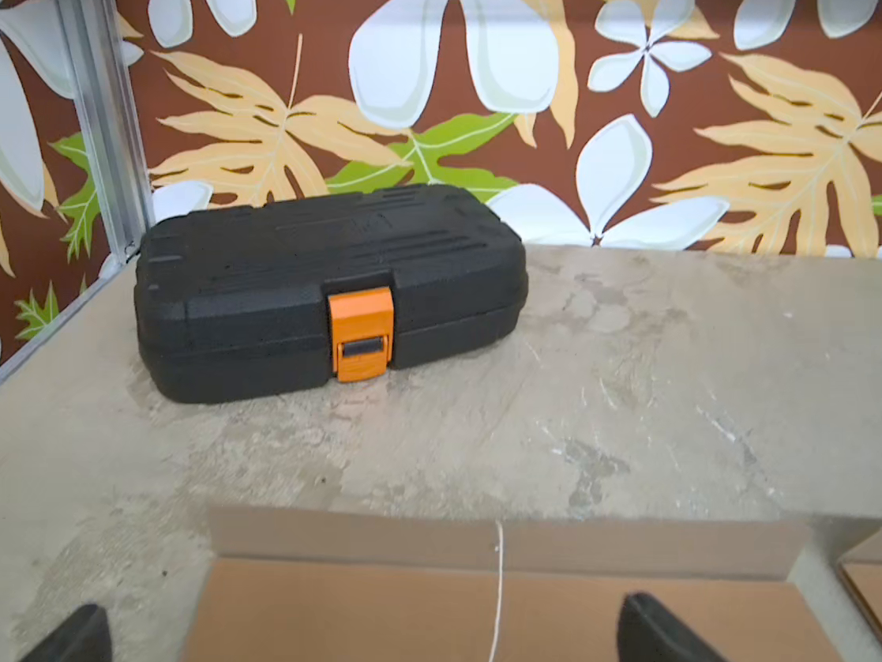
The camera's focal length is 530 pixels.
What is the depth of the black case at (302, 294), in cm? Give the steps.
Real size: about 22.4 cm
Opposite edges: (137, 315), (525, 268)
Apparent size = sqrt((525 - 137)^2 + (315 - 268)^2) = 391 px
Distance = focal length * real size / apparent size = 530 * 22.4 / 391 = 30.4 cm
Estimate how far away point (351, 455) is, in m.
0.275
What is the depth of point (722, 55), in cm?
44.0
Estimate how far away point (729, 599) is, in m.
0.205
